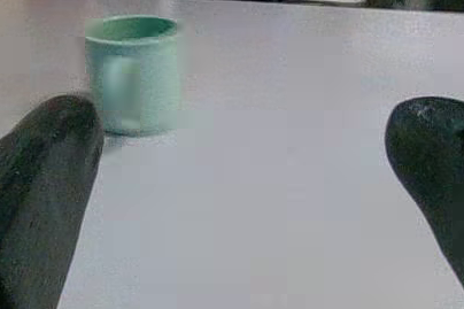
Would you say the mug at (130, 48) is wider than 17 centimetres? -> no
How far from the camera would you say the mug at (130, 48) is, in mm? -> Roughly 336 millimetres from the viewpoint.
